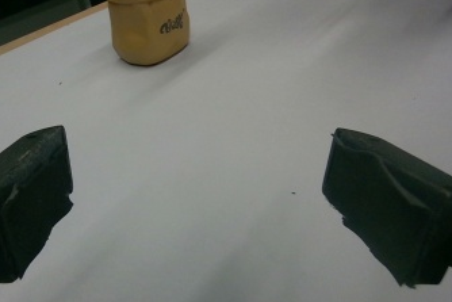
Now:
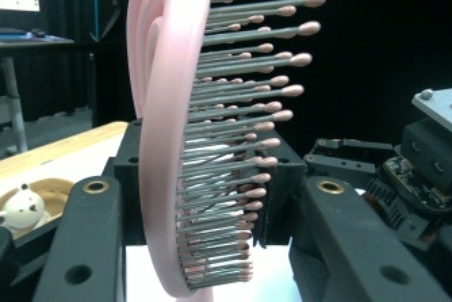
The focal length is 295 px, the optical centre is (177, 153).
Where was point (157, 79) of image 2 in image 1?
moved
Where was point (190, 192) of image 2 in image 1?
out of view
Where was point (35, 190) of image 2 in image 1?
out of view
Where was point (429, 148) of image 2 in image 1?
out of view
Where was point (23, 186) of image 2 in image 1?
out of view
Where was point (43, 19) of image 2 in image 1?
out of view
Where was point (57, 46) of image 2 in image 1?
out of view
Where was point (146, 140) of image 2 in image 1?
moved
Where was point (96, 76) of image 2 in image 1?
out of view
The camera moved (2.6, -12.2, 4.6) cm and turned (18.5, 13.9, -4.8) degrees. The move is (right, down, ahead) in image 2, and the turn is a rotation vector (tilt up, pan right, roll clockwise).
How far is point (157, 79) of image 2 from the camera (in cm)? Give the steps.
Match in image 1: it moved, so can't triangulate
Estimated depth ≈ 6.3 cm
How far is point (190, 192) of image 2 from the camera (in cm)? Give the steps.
Match in image 1: out of view, so can't triangulate
Estimated depth ≈ 8.6 cm
